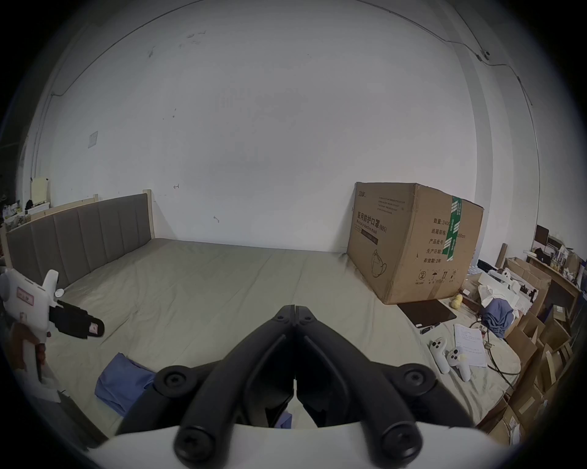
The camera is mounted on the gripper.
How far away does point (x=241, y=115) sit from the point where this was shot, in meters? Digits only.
0.940

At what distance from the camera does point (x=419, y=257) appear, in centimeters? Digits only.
56.9

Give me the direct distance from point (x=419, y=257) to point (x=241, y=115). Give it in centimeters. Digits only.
127.0

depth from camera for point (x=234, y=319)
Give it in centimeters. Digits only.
49.5

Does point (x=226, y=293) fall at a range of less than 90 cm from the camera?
yes

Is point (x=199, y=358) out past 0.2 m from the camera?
yes

